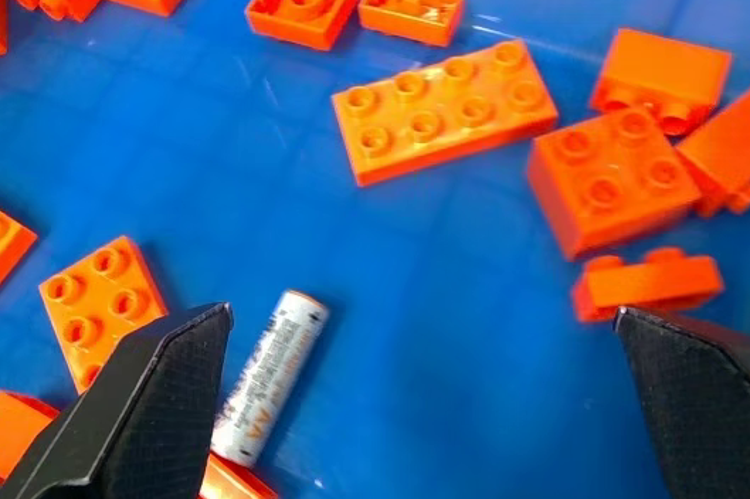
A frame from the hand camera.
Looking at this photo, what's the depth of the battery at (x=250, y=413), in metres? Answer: About 0.145 m from the camera.
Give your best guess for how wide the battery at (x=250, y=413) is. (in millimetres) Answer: Roughly 13 mm.
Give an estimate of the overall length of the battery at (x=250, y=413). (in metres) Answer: It's about 0.047 m long.
